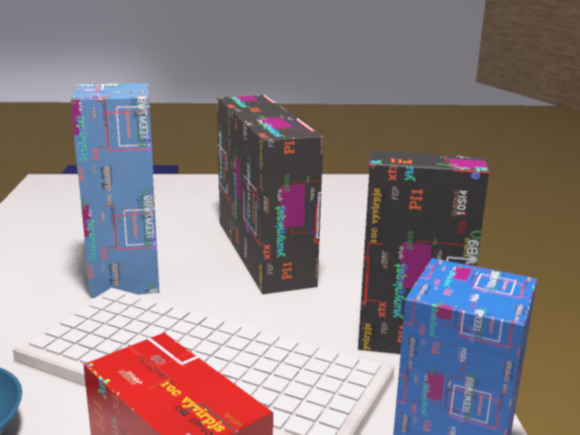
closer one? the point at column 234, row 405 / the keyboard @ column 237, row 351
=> the point at column 234, row 405
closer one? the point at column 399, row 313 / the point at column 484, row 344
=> the point at column 484, row 344
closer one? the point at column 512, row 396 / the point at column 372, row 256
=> the point at column 512, row 396
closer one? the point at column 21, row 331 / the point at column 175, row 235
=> the point at column 21, row 331
